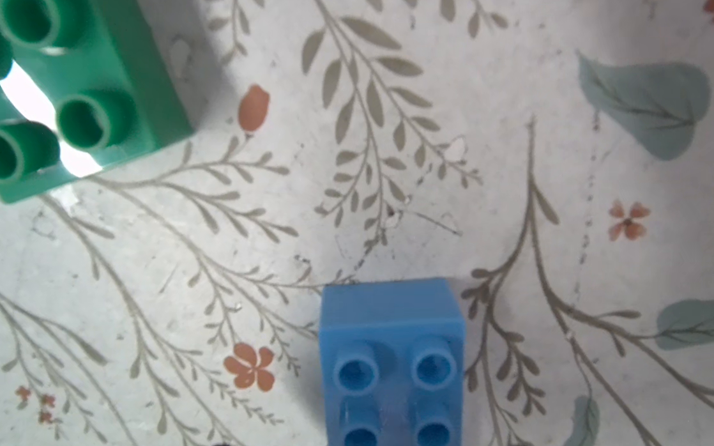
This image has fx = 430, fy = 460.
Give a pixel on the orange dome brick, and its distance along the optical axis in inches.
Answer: I can't spot any orange dome brick.
Is a light-blue brick in the frame?
Answer: Yes
